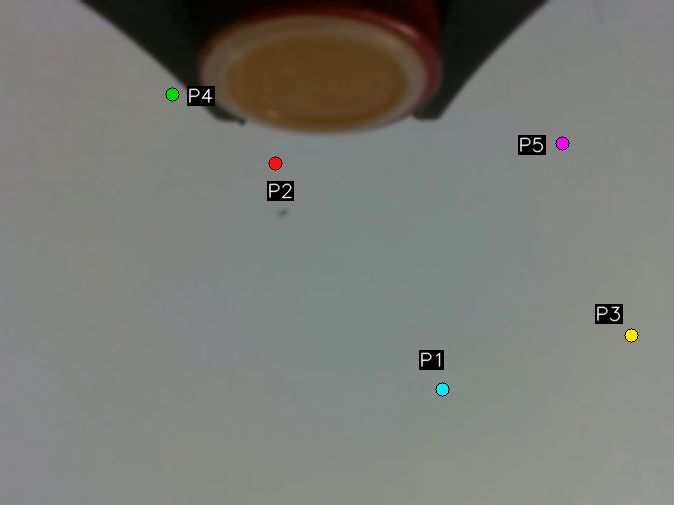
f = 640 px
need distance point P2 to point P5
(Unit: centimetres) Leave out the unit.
18

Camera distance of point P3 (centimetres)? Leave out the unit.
37

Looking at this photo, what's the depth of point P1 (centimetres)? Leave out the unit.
31

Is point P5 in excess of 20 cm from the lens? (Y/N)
Y.

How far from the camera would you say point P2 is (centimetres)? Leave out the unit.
29

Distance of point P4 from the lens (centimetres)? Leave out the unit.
28

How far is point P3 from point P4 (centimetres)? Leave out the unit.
28

